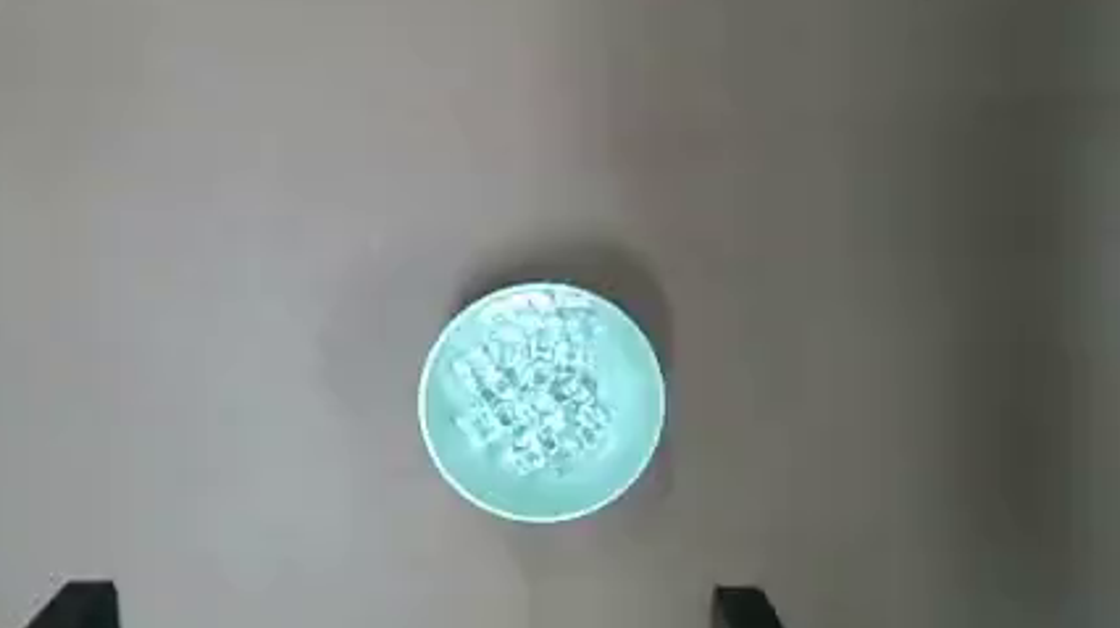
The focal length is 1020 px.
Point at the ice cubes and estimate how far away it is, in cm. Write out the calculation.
Location: (532, 379)
Endpoints: (520, 293), (536, 471)
Apparent span = √((536 - 520)² + (471 - 293)²) = 179 px
True span ≈ 10.6 cm
Depth = focal length · true span / apparent span = 1020 · 10.6 / 179 = 60.4 cm
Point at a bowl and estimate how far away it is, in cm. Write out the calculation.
Location: (542, 448)
Endpoints: (419, 402), (666, 402)
Apparent span = 666 - 419 = 247 px
True span ≈ 13.8 cm
Depth = focal length · true span / apparent span = 1020 · 13.8 / 247 = 57.0 cm
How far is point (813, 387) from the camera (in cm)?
60.8
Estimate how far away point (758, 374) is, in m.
0.607
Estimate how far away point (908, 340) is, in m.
0.603
